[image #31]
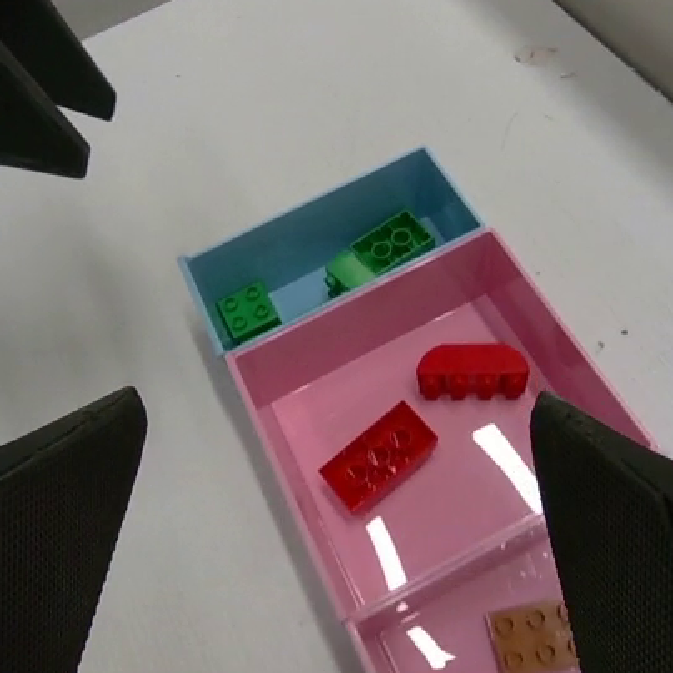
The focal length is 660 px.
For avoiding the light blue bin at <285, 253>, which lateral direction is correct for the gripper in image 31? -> right
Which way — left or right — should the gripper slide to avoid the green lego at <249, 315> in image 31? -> right
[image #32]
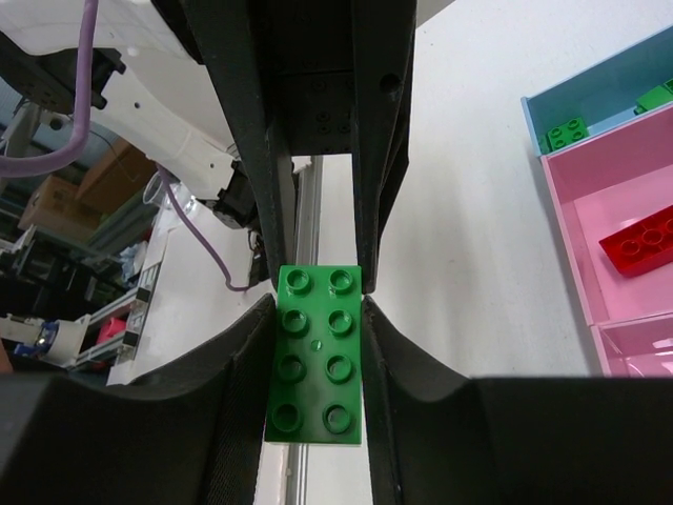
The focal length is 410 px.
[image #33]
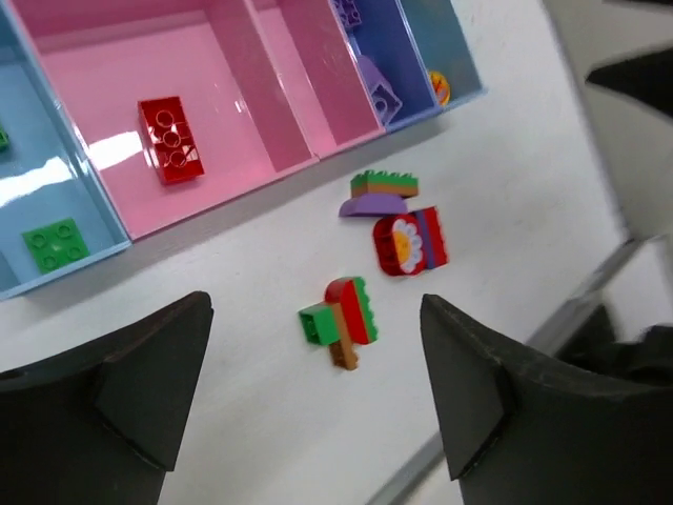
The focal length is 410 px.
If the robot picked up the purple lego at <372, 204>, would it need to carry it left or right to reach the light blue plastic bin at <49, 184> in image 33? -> left
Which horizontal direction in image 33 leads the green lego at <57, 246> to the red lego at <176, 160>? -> right
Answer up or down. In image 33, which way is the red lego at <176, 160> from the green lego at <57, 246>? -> up
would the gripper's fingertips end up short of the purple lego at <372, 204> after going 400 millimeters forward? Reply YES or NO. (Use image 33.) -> NO
